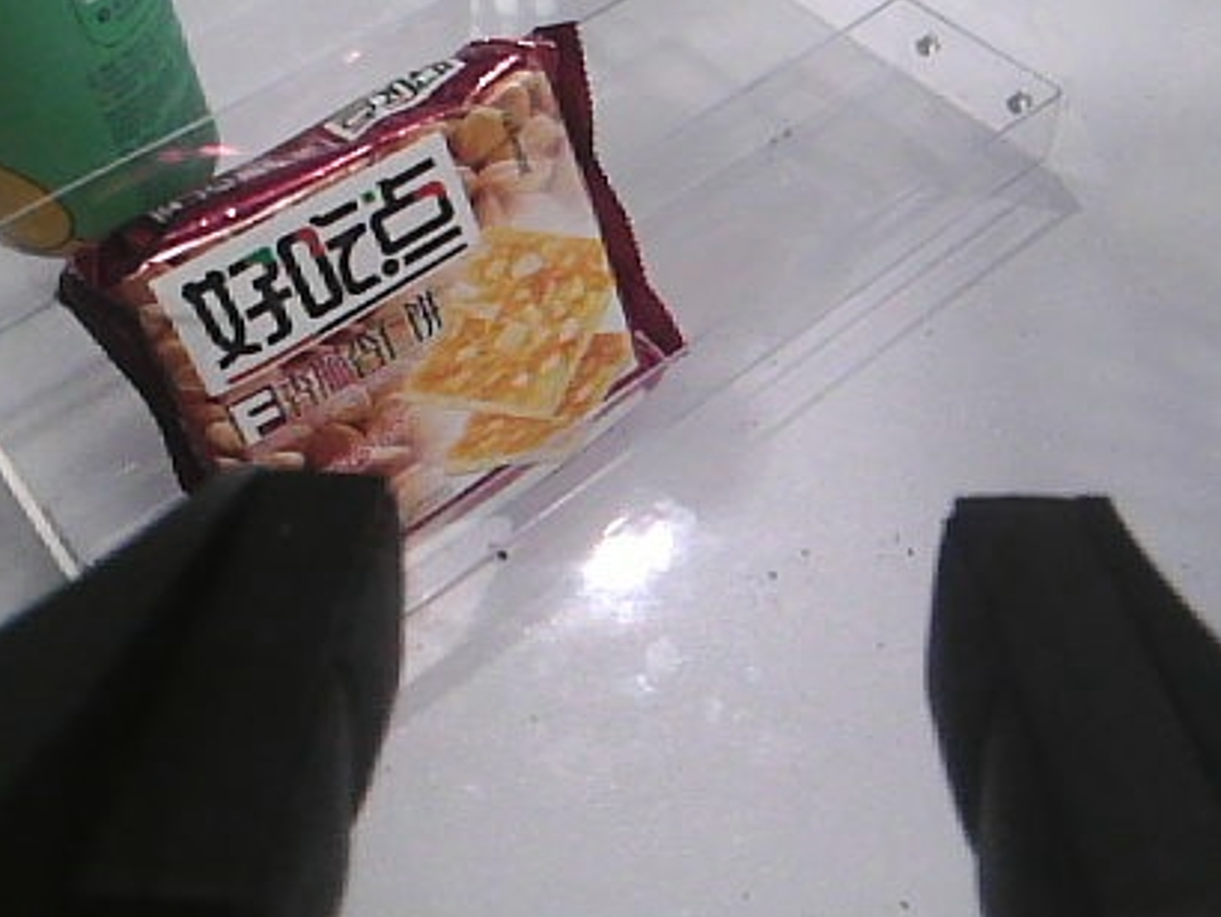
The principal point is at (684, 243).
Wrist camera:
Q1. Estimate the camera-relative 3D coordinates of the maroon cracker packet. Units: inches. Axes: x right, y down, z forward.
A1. (-2.8, 0.5, 14.9)

